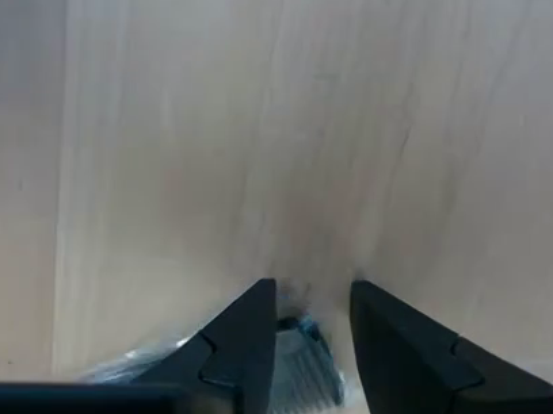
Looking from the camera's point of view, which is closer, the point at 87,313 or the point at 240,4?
the point at 240,4

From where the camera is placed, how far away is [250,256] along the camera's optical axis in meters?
0.099

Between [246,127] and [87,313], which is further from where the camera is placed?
[87,313]

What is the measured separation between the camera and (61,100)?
0.094 m

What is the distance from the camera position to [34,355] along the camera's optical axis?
0.113m

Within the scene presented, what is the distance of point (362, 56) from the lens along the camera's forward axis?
83 millimetres

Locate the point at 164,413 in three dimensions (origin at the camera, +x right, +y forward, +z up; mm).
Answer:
(-9, 34, -17)

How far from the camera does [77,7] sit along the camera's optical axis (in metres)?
0.087

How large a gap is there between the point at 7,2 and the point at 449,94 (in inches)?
3.51

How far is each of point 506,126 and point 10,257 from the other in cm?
11.7

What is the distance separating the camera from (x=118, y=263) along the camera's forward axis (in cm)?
10.5

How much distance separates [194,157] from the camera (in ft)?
0.307

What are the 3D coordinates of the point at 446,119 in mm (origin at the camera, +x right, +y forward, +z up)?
(32, 84, 17)

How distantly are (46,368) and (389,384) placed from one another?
0.295 feet

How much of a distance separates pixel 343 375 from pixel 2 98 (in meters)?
0.100

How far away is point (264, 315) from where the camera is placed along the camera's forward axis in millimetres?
83

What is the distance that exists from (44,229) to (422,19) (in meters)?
0.094

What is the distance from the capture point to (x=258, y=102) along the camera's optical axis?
0.088m

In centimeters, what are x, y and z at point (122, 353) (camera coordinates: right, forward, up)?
(-4.0, 11.3, -3.9)
